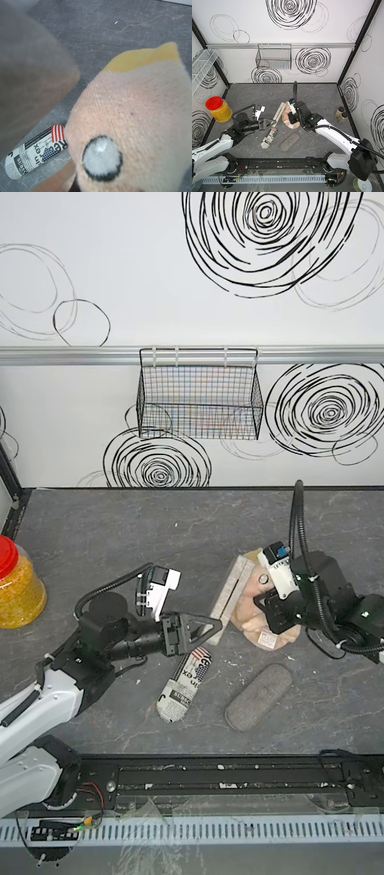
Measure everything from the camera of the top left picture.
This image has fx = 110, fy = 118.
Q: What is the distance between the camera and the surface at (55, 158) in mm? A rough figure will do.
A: 269
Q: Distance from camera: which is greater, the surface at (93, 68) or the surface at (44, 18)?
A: surface at (44, 18)
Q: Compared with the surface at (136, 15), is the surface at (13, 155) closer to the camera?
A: yes
